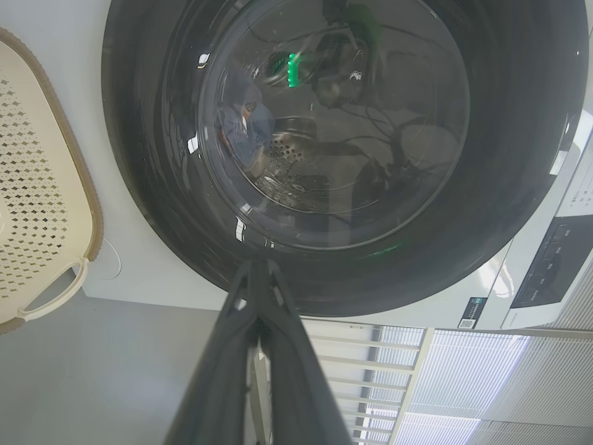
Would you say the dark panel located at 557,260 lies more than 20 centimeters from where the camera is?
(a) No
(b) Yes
b
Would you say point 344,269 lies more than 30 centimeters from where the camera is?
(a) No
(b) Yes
b
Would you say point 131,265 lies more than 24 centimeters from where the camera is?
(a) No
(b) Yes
b
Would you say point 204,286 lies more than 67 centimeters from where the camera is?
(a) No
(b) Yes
a
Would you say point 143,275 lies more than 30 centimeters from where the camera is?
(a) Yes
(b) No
a
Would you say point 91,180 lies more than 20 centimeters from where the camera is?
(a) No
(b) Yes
b
